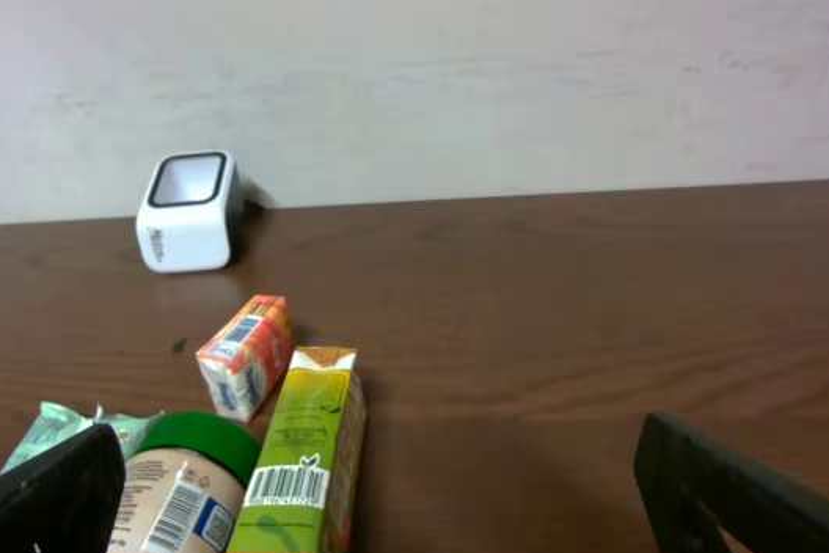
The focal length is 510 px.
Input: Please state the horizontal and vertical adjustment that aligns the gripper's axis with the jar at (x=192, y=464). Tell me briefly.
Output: You'd move 7.9 cm to the left and 9.6 cm down.
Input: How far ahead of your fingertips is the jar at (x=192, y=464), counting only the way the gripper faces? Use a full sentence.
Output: Along the gripper's pointing direction, the jar at (x=192, y=464) lies ahead of the fingertips by 9.7 cm.
